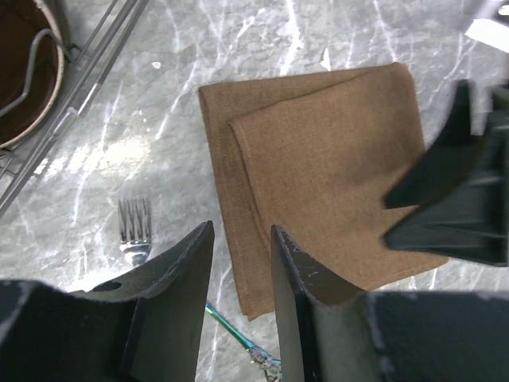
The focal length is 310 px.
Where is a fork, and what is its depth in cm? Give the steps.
Location: (135, 227)
Edges: (119, 232), (151, 230)
Size in the image = √((151 - 119)² + (232 - 230)²) = 32 px
Actual size ≈ 2.8 cm
Distance = focal length × actual size / size in the image = 310 × 2.8 / 32 = 27.1 cm
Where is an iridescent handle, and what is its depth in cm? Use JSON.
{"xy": [231, 328], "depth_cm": 31.9}
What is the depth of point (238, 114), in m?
0.308
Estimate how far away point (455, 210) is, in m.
0.200
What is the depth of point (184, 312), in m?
0.094
